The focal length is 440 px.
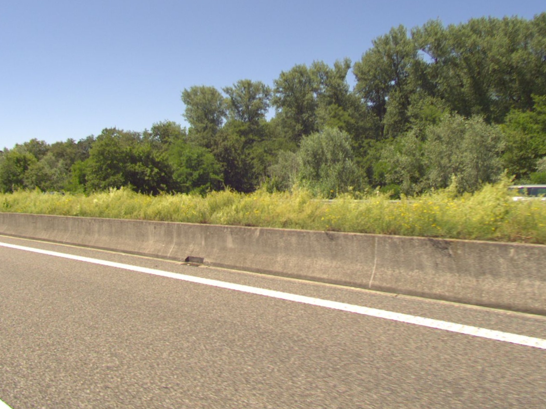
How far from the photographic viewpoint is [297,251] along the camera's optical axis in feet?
26.3

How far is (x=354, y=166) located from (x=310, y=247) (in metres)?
27.4

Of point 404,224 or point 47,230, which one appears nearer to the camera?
point 404,224

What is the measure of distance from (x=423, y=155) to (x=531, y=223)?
132 ft

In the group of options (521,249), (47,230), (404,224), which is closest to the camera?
(521,249)

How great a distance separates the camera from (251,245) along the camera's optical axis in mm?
8682

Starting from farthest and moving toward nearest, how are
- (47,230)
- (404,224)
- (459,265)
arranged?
1. (47,230)
2. (404,224)
3. (459,265)

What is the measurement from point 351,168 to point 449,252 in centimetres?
2821

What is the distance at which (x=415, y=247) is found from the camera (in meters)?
6.77

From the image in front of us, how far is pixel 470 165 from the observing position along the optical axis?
40808 millimetres

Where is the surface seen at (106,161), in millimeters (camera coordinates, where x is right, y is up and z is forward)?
(-21831, 5414, 56769)

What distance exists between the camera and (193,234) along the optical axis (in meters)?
9.70

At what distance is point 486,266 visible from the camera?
613 centimetres

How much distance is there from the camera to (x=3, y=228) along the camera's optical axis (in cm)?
1629

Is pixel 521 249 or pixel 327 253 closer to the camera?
pixel 521 249

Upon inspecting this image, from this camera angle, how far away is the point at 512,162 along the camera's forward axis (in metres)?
52.4

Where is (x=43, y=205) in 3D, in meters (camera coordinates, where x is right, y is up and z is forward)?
(-8.61, -0.05, 16.18)

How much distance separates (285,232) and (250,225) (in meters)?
0.96

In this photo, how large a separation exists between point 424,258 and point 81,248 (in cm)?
950

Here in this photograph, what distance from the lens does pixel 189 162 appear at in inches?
2878

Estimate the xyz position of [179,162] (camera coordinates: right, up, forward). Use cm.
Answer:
(-1585, 688, 7392)

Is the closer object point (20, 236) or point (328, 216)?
point (328, 216)

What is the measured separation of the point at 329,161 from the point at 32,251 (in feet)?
92.6
